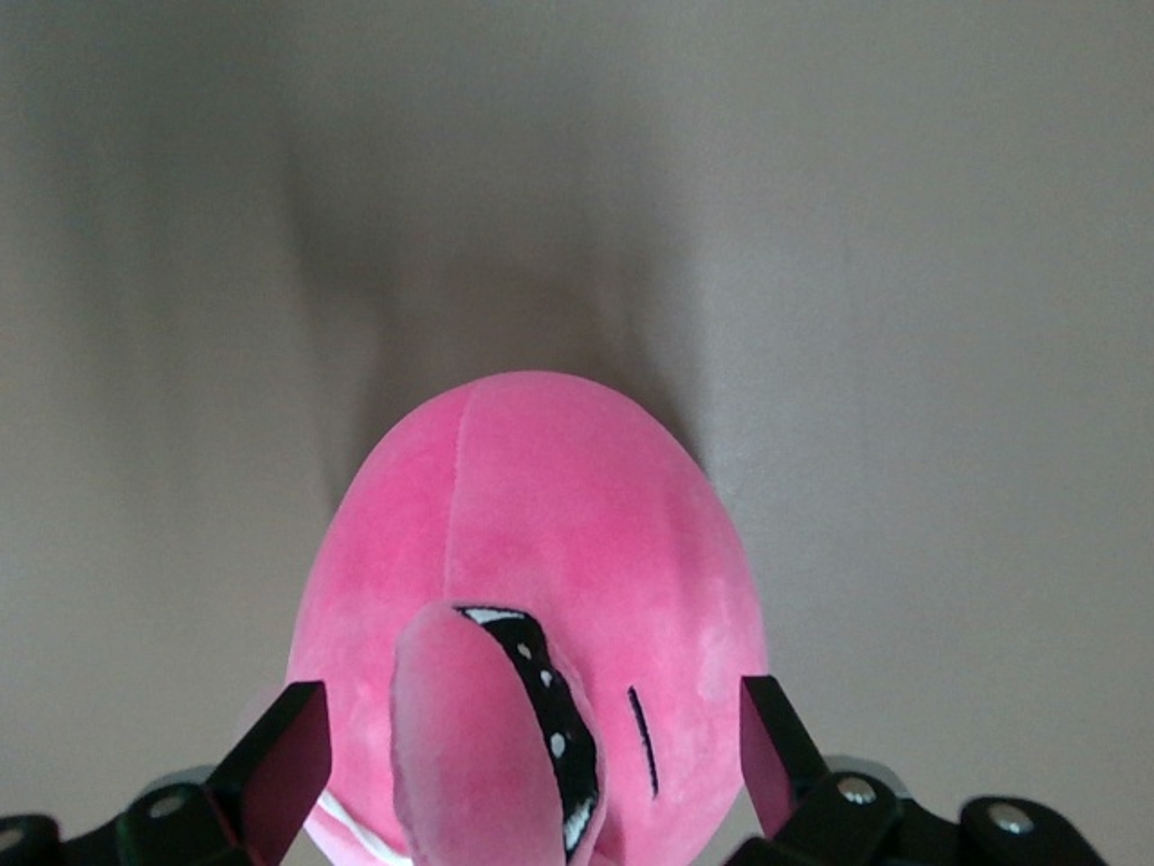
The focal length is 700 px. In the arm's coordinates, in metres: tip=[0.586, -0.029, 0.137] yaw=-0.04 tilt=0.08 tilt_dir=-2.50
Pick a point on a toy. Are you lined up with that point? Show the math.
Toy: at (543, 578)
Spot straight below the gripper: (535, 689)
Offset right in the image ≈ 0.001 m
Offset up in the image ≈ 0.023 m
Image right, in the arm's axes = (cos(yaw), sin(yaw)) = (cos(-0.04), sin(-0.04)) = (0.999, -0.040)
Image up, in the arm's axes = (-sin(yaw), cos(yaw)) = (0.040, 0.999)
Move = offset right × image right + offset up × image up = 0.001 × (0.999, -0.040) + 0.023 × (0.040, 0.999) = (0.002, 0.023) m
Goal = tip + move = (0.586, -0.029) + (0.002, 0.023) = (0.588, -0.006) m
Distance to move = √(0.002² + 0.023²) = 0.023 m
Lined up (within 0.02 m)? 0.023 ≥ 0.02, so no
